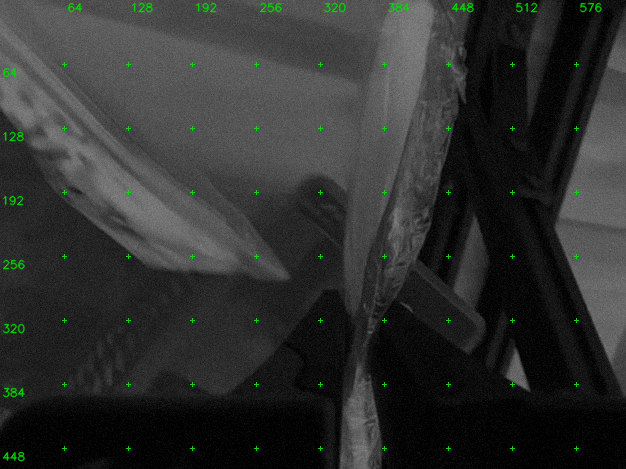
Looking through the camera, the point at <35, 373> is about 195 millimetres away.
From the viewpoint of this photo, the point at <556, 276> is 157 millimetres away.
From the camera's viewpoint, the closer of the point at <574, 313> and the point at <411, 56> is the point at <411, 56>.
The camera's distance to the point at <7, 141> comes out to 169 millimetres.
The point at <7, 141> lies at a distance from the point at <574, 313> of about 226 millimetres.
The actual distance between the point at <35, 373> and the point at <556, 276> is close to 228 millimetres.
